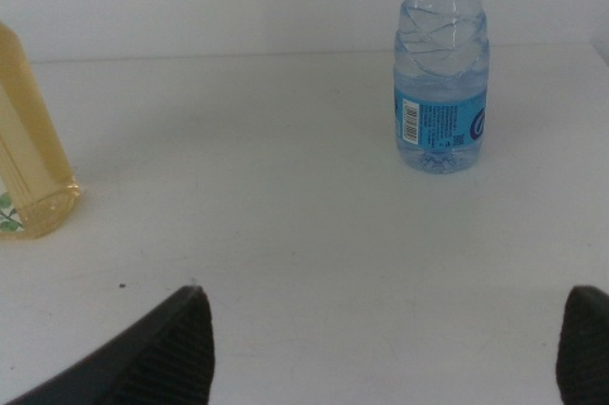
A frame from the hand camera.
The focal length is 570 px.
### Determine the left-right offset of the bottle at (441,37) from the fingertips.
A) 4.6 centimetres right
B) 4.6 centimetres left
A) 4.6 centimetres right

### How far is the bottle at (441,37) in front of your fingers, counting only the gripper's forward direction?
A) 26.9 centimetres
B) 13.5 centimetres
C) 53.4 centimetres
A) 26.9 centimetres

